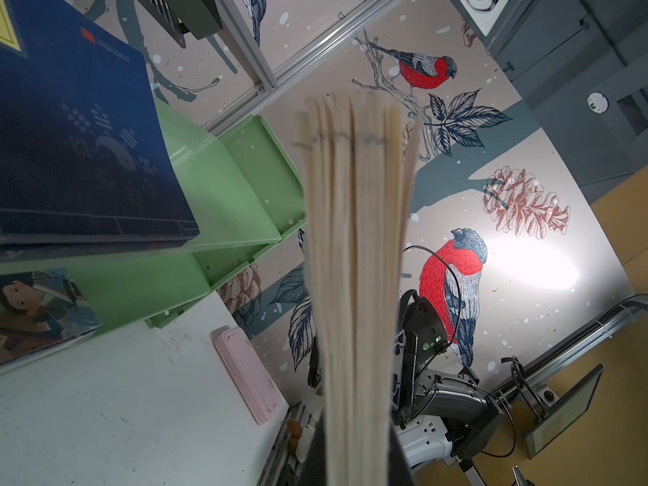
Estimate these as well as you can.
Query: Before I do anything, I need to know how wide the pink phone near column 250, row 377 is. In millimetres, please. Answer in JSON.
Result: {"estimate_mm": 76}
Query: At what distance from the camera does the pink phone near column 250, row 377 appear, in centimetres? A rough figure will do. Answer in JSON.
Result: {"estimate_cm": 64}
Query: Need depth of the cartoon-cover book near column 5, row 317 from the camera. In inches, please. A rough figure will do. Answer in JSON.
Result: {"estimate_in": 8}
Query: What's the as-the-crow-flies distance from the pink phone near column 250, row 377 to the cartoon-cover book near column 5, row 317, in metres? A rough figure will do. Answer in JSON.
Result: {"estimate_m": 0.49}
